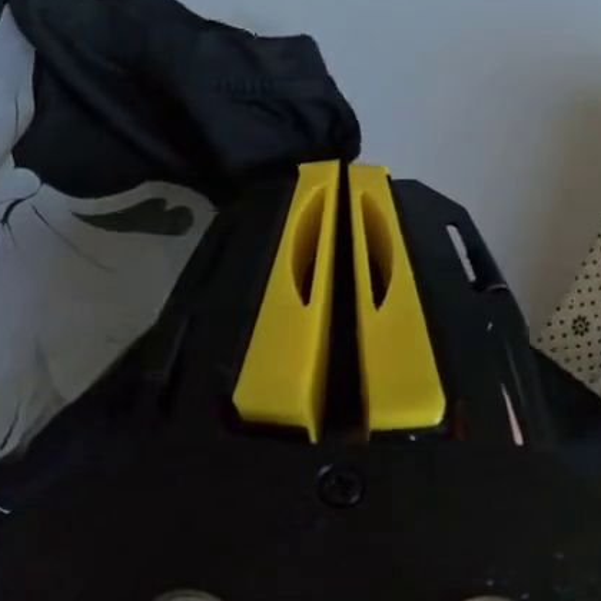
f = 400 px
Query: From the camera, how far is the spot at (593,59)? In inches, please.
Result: 9.9 inches.
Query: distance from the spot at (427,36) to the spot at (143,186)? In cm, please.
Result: 25.4 centimetres.
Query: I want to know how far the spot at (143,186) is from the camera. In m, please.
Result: 0.279 metres.
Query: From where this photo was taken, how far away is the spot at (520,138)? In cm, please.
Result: 26.3 centimetres.
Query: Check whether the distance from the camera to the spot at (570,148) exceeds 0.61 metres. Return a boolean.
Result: False
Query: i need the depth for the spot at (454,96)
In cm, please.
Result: 26.5 centimetres.
